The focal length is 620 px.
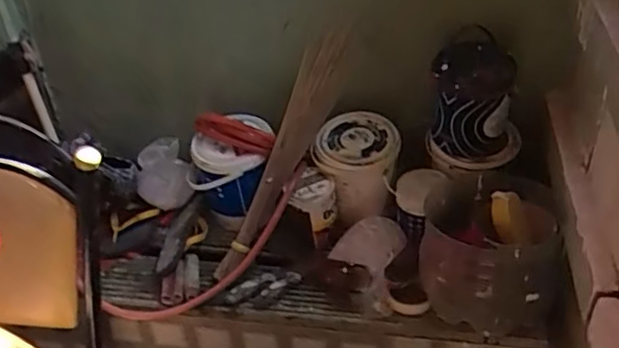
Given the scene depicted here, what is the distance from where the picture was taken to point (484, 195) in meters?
1.15

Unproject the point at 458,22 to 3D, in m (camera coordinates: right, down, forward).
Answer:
(0.279, -0.282, 1.166)

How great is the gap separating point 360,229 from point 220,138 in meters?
0.34

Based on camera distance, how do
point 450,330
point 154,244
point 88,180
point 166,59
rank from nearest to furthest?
point 88,180
point 450,330
point 154,244
point 166,59

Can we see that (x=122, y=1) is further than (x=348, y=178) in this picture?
Yes

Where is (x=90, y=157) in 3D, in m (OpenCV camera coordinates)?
(-0.351, -0.027, 1.002)

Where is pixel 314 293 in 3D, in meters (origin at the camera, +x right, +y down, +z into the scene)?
(0.009, 0.236, 1.231)

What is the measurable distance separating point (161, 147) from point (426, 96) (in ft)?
1.77

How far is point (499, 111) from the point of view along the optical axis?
1.15 m

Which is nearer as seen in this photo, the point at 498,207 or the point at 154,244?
the point at 498,207

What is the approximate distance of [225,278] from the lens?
125.5 centimetres

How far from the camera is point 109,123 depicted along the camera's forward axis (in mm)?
1712

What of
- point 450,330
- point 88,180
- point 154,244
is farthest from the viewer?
point 154,244

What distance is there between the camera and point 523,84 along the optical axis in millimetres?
1377

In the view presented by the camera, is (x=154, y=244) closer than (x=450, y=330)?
No

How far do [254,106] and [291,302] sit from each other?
0.59m

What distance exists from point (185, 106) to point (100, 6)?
0.33 m

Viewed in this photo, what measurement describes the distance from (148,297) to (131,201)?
269 mm

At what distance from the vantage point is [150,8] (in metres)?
1.52

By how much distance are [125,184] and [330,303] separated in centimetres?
47.1

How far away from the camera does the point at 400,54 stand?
1.24 m

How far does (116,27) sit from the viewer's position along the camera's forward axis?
1572 millimetres

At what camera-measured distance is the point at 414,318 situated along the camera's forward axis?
45.95 inches
